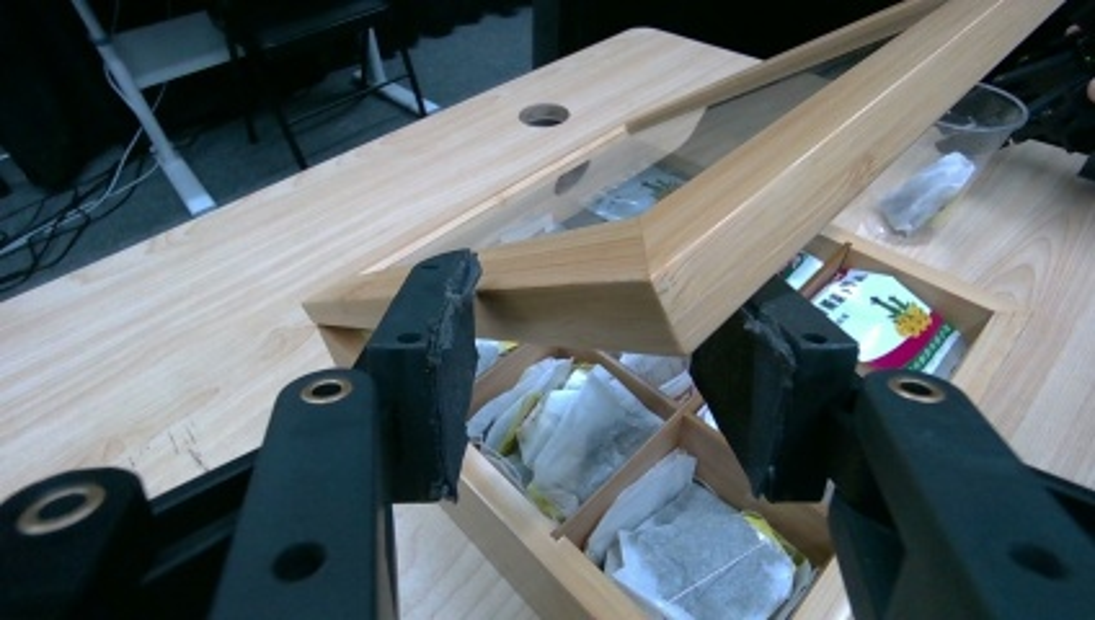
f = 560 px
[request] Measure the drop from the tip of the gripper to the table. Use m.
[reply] about 0.183 metres
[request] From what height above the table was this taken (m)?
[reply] about 0.257 metres
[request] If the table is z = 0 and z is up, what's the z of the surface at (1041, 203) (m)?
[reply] about 0.000 metres
